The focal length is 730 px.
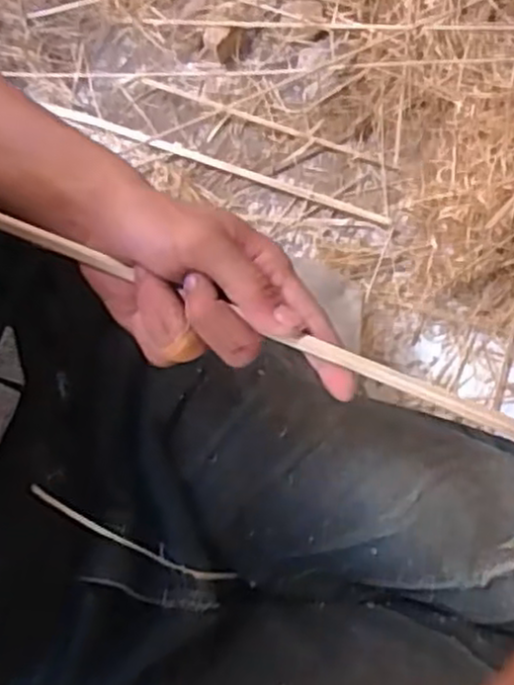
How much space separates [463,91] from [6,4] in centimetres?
64.7

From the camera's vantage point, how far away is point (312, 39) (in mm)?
957

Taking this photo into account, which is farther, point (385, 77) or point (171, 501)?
point (385, 77)

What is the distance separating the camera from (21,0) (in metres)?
1.02

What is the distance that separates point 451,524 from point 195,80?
69.2 centimetres

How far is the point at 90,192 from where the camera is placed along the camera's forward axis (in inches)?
15.70

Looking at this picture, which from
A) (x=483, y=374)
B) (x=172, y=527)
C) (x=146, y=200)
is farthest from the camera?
(x=483, y=374)

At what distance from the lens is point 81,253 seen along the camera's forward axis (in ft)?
1.31

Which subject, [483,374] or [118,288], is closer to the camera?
[118,288]

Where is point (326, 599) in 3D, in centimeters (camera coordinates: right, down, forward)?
(5.5, 18.8, 56.9)

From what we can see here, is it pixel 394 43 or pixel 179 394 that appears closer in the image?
pixel 179 394

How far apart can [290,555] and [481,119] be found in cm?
57.1

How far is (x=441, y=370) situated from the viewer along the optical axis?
85.7cm

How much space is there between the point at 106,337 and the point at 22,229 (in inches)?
4.59

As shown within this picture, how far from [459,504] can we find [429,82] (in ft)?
1.92

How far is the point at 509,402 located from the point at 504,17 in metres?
0.49

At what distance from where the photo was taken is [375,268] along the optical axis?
890mm

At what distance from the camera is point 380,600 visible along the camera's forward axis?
0.59 meters

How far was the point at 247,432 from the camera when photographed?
0.50 m

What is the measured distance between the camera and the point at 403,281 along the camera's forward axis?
88.4 cm

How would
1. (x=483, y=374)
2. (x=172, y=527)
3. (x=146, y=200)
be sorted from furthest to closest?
(x=483, y=374), (x=172, y=527), (x=146, y=200)

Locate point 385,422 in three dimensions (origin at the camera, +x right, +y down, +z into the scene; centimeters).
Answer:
(9.6, 5.7, 54.1)

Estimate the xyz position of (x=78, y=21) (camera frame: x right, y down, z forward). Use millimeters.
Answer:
(-244, -446, 1007)
